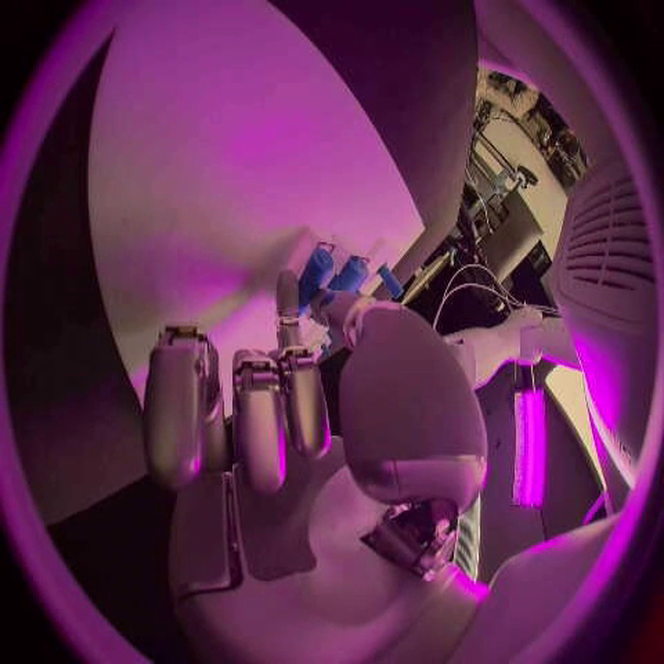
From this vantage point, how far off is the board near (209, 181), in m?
0.055 m
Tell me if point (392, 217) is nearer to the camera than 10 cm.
No
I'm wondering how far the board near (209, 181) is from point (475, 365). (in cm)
45.1 cm
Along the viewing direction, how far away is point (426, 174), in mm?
163 mm
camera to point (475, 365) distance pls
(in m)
0.316 m
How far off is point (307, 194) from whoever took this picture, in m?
0.095 m
